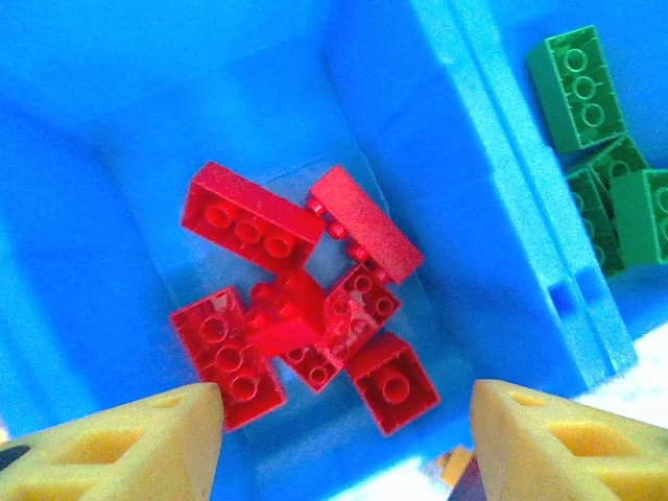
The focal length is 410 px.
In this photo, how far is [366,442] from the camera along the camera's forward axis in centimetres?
20.5

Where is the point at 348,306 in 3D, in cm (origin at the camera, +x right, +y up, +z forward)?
(0.5, -2.8, 20.8)

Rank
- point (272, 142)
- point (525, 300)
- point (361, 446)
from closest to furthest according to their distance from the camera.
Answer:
point (525, 300) < point (361, 446) < point (272, 142)

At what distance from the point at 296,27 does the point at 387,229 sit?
0.117m

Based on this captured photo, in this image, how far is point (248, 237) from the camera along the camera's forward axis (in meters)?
0.196

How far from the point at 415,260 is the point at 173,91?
0.506 ft

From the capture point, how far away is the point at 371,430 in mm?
210

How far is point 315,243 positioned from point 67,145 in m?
0.113

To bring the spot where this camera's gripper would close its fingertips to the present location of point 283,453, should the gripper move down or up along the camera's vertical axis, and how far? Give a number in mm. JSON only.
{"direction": "down", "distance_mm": 76}

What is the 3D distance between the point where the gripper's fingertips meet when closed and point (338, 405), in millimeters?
145

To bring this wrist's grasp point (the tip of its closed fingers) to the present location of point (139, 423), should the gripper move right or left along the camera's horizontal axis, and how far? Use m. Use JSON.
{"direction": "left", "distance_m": 0.037}

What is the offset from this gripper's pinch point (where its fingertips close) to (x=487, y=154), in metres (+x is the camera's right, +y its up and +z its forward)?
(0.045, 0.065, 0.033)

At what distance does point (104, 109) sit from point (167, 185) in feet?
0.152

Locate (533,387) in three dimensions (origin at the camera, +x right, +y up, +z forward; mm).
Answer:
(77, -54, 162)

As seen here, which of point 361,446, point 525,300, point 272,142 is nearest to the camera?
point 525,300

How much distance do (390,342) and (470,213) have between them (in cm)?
8.6

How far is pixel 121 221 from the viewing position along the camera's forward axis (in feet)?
0.636

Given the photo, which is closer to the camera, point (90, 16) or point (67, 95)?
point (90, 16)

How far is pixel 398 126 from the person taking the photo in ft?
0.571

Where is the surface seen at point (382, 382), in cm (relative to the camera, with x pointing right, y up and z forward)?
(2.0, -6.2, 19.3)

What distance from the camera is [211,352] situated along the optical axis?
0.201 m

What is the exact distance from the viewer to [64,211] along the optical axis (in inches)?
5.65

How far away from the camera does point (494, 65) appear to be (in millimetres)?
126

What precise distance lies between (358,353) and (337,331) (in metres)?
0.019

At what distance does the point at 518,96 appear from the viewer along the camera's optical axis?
0.419 feet

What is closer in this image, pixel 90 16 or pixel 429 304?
pixel 90 16
